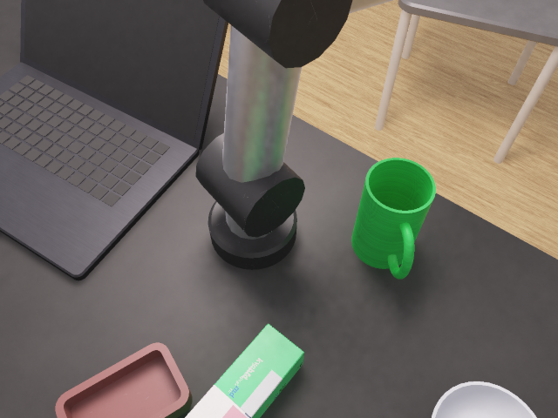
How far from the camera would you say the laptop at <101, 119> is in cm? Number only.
67.8

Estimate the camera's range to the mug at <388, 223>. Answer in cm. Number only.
49.2

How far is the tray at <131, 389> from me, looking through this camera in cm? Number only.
48.8

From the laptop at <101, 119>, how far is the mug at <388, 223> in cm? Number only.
41.7

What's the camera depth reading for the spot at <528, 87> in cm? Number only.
174.2

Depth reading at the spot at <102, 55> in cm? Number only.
67.0

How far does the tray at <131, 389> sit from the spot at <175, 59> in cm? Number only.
38.5

